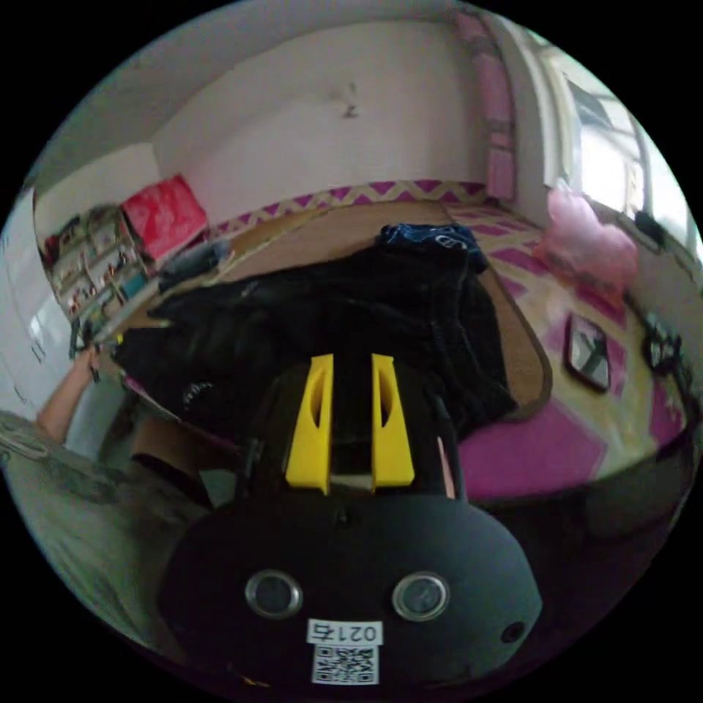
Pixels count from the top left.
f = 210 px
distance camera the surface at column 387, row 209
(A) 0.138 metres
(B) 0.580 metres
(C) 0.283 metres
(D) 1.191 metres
D

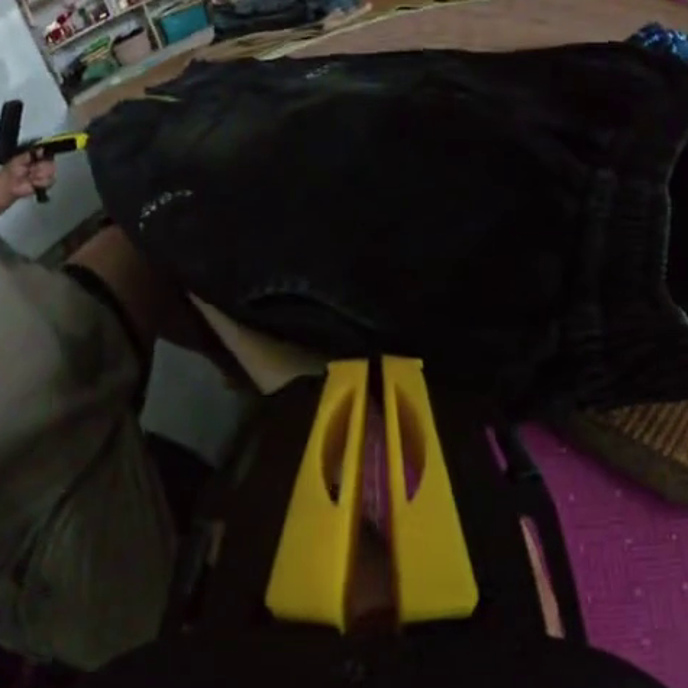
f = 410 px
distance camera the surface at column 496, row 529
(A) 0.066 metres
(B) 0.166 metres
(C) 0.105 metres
A

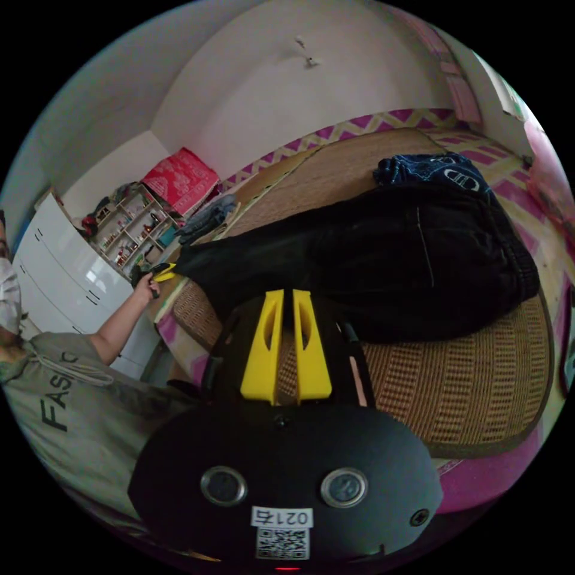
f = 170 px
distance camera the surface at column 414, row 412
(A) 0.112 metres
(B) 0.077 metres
A

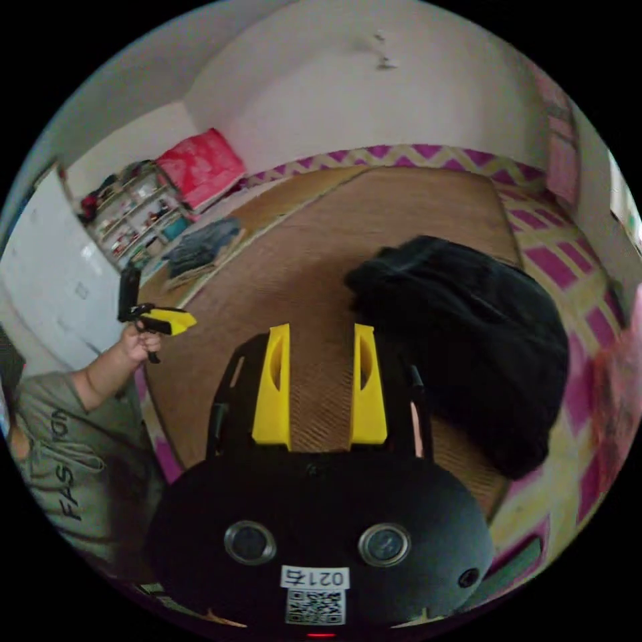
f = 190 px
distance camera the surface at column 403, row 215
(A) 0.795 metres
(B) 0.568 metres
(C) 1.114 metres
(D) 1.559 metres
B

